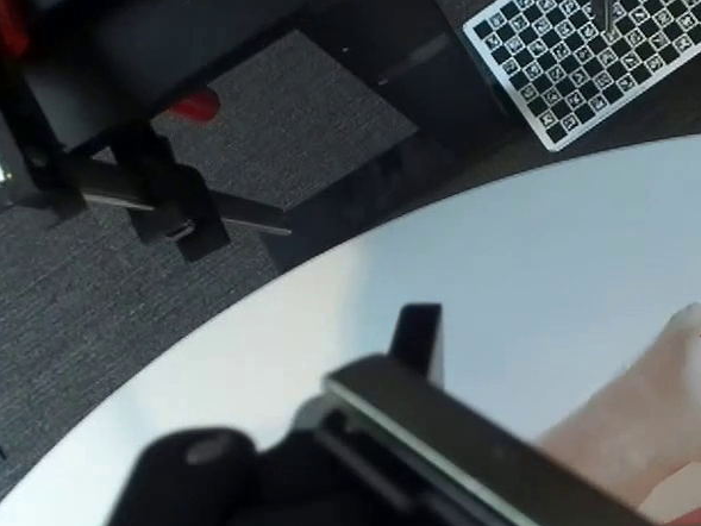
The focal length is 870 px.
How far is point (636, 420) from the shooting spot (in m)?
0.30

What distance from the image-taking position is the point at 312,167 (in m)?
1.20

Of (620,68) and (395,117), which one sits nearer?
(620,68)

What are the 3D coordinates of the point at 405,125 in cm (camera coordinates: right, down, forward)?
(7.3, -18.3, 115.8)

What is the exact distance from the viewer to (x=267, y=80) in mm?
1227

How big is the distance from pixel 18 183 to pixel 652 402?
0.23 metres

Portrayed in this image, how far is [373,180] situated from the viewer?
1.14 m

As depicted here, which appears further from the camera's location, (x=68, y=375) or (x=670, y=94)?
(x=68, y=375)

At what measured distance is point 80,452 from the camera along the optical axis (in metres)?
0.43

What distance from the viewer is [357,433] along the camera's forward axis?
4.34 inches

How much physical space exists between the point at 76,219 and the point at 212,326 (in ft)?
3.09

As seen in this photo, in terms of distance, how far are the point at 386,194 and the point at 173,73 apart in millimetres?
790

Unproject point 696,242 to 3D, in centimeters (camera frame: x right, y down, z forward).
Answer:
(14.2, -0.8, 34.1)

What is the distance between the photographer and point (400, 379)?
11.4cm

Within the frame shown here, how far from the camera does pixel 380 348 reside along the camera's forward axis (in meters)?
0.39

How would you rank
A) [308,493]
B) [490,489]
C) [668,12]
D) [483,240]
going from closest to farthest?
1. [490,489]
2. [308,493]
3. [483,240]
4. [668,12]

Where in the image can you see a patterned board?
[606, 18]
